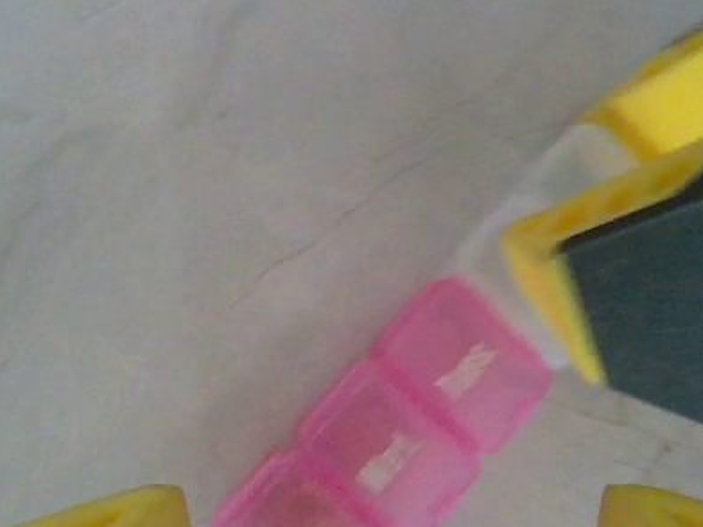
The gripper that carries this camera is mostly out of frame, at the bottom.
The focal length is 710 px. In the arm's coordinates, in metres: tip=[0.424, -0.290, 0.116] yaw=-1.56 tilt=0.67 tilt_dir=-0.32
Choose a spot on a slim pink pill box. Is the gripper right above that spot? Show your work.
Slim pink pill box: at (375, 443)
Where the gripper would land: (314, 464)
Offset right in the picture ≈ 0.014 m
Offset up in the picture ≈ 0.005 m
Picture right, in the arm's axes = (cos(yaw), sin(yaw)) = (cos(-1.56), sin(-1.56)) = (0.011, -1.000)
Picture up, in the arm's axes = (-sin(yaw), cos(yaw)) = (1.000, 0.011)
Move = offset right × picture right + offset up × picture up = 0.014 × (0.011, -1.000) + 0.005 × (1.000, 0.011) = (0.005, -0.014) m
New position = tip + move = (0.424, -0.290) + (0.005, -0.014) = (0.429, -0.304) m
Distance to move = √(0.005² + (-0.014)²) = 0.015 m
Lined up (within 0.02 m)? 0.015 < 0.02, so yes
